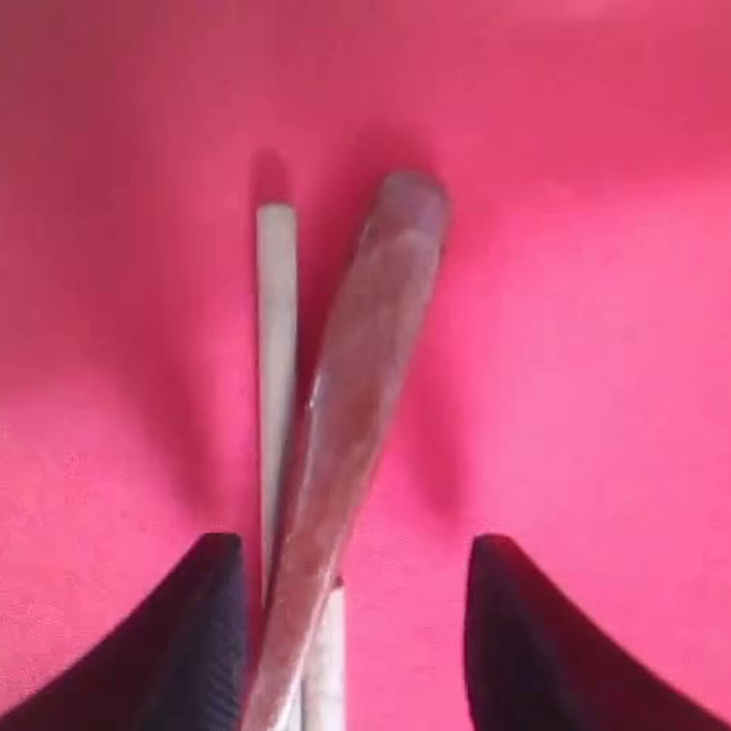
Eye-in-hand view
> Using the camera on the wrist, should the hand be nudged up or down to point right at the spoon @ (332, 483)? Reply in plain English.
The answer is up.
